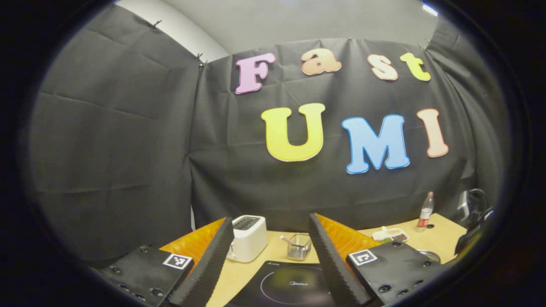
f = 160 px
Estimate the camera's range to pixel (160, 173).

73.0 centimetres

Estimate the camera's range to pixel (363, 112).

77.6 centimetres

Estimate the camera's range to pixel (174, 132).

86.5 centimetres

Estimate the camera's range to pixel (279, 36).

202.9 centimetres

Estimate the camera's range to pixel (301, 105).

87.9 centimetres

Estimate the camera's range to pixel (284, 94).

91.9 centimetres

